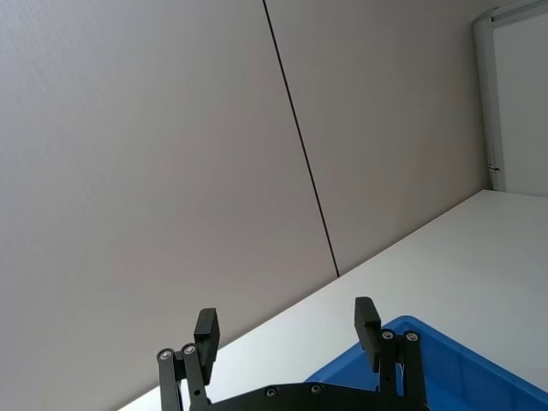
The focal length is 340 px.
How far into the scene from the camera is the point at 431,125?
0.66 m

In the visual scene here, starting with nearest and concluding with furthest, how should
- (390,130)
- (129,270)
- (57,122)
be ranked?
(57,122) → (129,270) → (390,130)

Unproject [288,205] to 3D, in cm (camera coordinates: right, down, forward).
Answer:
(2.1, 0.9, 54.7)

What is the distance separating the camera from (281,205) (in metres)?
0.54

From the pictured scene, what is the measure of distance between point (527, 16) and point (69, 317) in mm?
838

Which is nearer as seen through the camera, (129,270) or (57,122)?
(57,122)

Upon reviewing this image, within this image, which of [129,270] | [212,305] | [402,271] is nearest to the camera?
[129,270]

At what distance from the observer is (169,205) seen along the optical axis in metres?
0.46

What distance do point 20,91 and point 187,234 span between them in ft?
0.84

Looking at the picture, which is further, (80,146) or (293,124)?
(293,124)

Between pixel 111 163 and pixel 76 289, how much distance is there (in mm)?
165

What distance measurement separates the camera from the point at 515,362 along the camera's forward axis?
14.34 inches

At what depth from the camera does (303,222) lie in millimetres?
566

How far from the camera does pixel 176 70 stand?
44.1 centimetres

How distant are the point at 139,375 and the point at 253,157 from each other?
0.35 m

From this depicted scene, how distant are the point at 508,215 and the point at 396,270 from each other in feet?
0.84

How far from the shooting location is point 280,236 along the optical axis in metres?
0.55

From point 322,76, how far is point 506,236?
0.42m

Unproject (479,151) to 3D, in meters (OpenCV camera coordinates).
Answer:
(0.449, -0.107, 0.739)

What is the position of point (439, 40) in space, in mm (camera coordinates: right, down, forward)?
(313, -304, 636)

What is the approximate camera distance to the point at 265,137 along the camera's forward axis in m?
0.51

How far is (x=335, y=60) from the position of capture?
0.55 meters

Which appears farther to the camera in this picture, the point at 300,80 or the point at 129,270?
the point at 300,80
